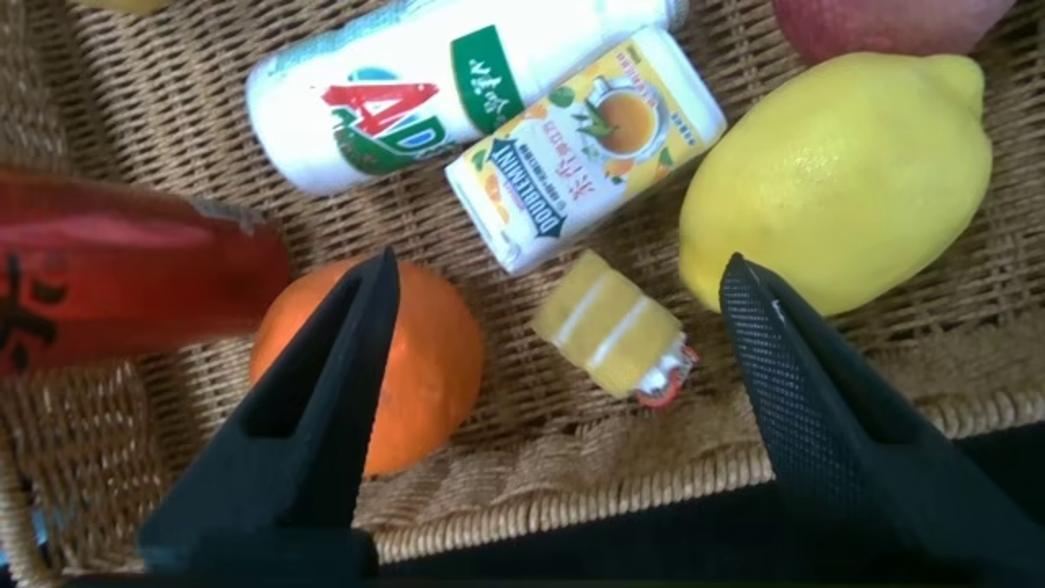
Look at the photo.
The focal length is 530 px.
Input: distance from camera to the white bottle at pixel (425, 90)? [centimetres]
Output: It's 16.7 cm away.
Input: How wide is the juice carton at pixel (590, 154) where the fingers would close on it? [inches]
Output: I'd put it at 1.6 in.
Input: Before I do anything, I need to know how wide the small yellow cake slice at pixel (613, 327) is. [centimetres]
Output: 2.6 cm, roughly.
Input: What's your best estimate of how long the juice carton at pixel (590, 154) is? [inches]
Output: Estimated 3.1 in.
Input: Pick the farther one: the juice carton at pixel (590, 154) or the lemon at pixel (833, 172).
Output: the juice carton
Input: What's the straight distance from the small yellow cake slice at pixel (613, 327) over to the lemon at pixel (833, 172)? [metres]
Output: Looks like 0.066 m.
